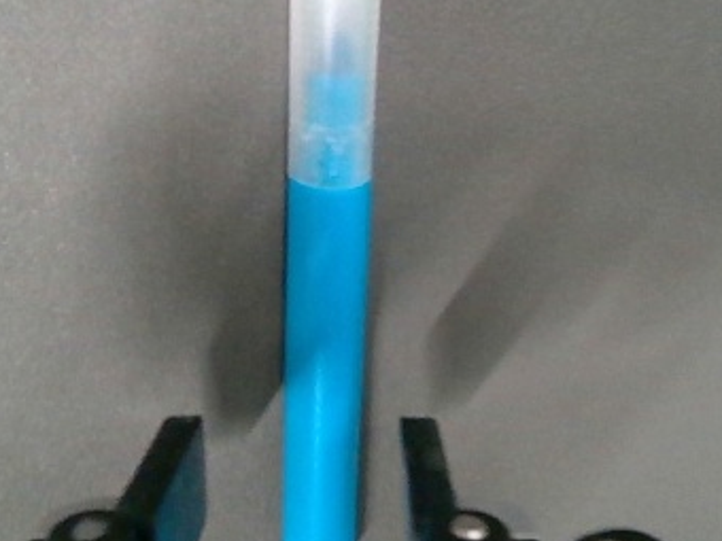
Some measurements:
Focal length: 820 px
Straight-line distance, the blue marker located at column 332, row 332 to the spot at pixel column 215, row 387: 0.03 metres.
From the lens, the blue marker located at column 332, row 332 is about 0.16 metres away.
Relative to the camera, the spot at pixel column 105, row 404 sits at a depth of 0.17 metres.
The depth of the spot at pixel column 646, row 164 is 0.17 metres.
Looking at the spot at pixel column 480, row 208 and the spot at pixel column 582, row 516, what sits nearer the lens is the spot at pixel column 480, row 208.
